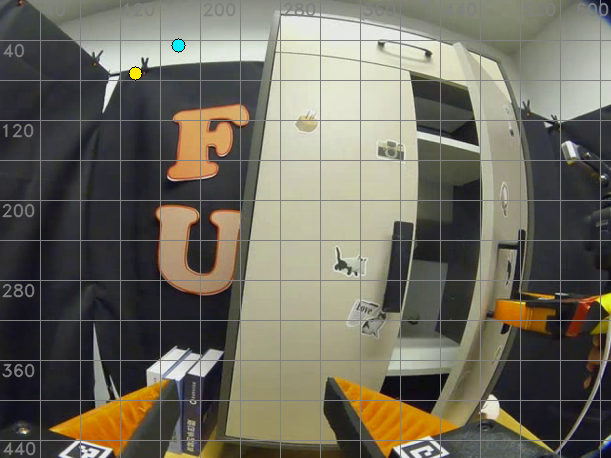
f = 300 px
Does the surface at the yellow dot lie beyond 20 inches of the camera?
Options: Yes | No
Yes

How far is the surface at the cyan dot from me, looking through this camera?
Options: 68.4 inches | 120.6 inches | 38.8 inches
38.8 inches

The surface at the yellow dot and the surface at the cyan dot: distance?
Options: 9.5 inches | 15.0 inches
9.5 inches

